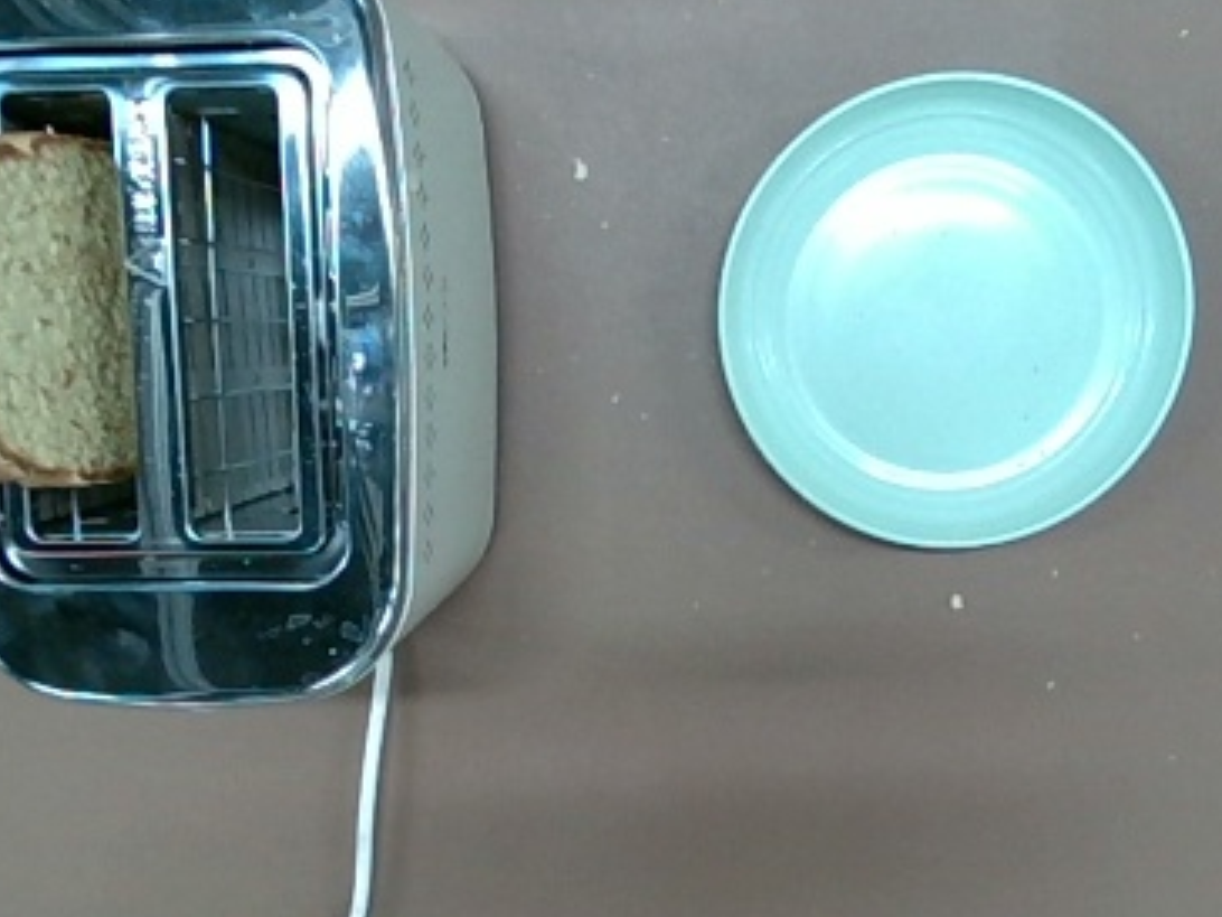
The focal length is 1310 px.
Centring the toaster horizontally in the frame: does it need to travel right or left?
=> right
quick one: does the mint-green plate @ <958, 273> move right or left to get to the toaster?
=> left
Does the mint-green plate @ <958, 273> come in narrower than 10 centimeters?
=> No
